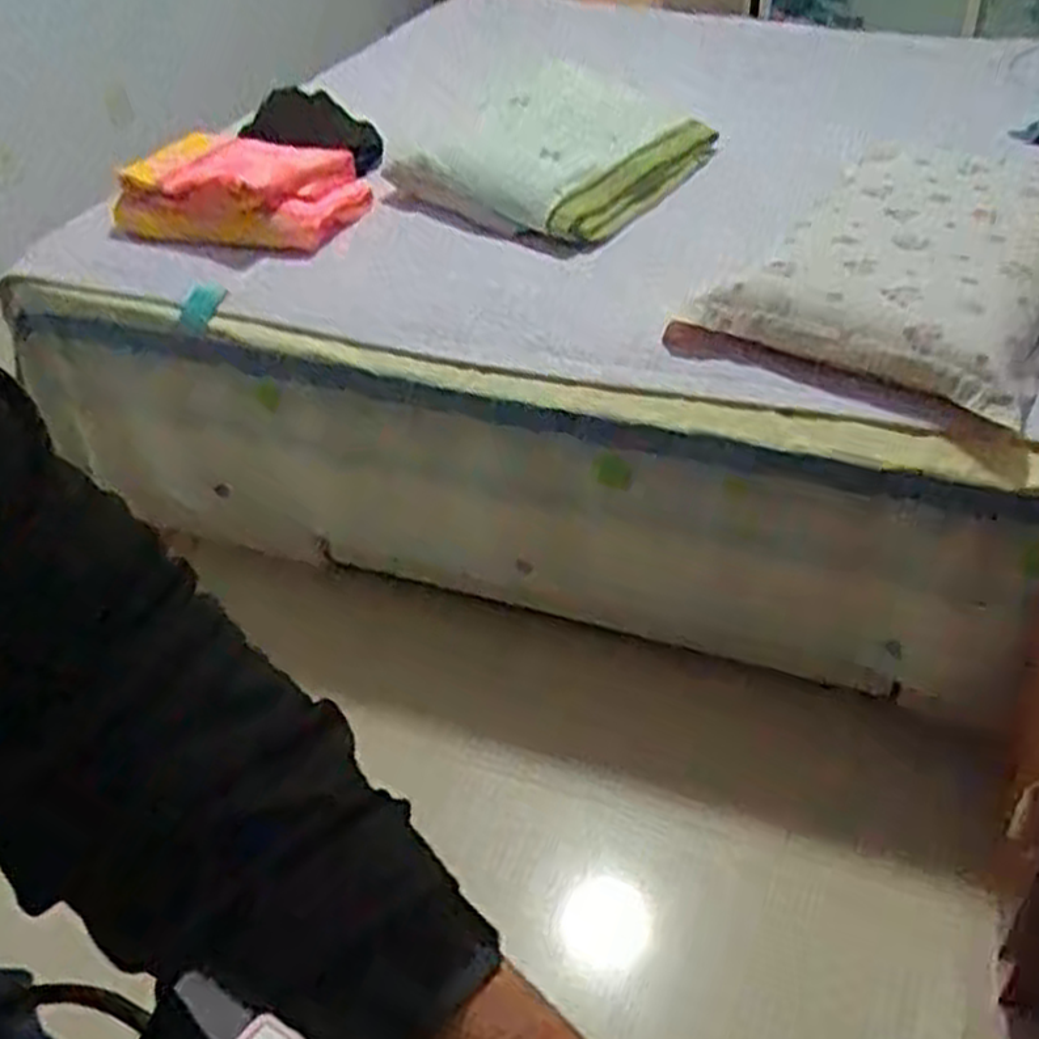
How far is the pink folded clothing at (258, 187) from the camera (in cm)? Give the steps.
Opposite edges: (119, 182), (373, 203)
Physical size ≈ 40.0 cm
Apparent size = √((373 - 119)² + (203 - 182)²) = 255 px
Focal length ≈ 1020 px
Depth = focal length × physical size / apparent size = 1020 × 40.0 / 255 = 160.0 cm
